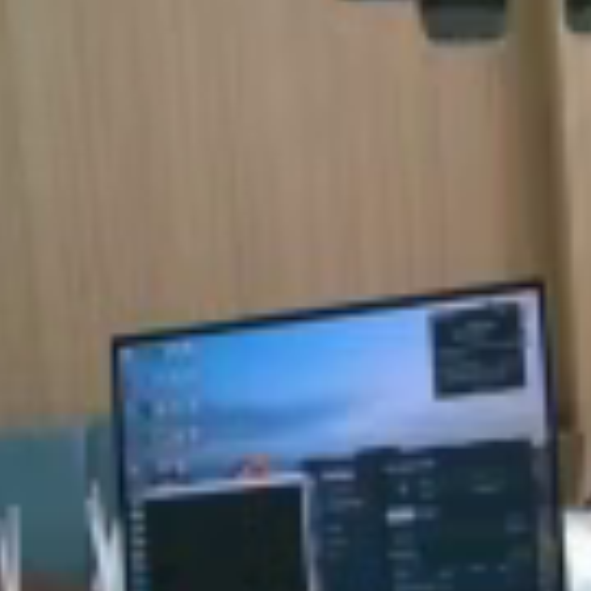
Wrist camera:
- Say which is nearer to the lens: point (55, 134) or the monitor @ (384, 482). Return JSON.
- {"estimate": "monitor @ (384, 482)"}
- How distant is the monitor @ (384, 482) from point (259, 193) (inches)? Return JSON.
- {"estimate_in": 73.0}
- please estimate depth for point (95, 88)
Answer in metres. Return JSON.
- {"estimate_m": 2.885}
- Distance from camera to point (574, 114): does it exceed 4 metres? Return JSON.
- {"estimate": false}
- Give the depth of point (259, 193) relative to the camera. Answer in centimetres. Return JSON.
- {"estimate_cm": 286.2}
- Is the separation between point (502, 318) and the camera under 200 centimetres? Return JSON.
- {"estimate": true}
